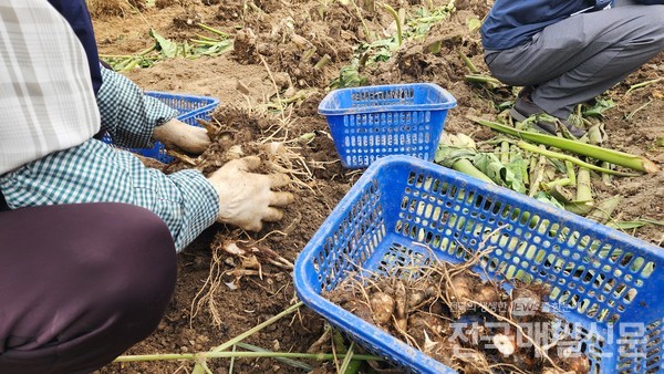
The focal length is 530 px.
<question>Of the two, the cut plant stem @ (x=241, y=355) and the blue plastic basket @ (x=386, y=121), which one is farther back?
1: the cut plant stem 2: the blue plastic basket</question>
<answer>2</answer>
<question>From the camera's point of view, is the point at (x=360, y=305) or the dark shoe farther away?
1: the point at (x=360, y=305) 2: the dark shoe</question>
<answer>2</answer>
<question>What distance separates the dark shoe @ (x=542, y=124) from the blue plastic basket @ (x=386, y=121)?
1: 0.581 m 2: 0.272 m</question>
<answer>1</answer>
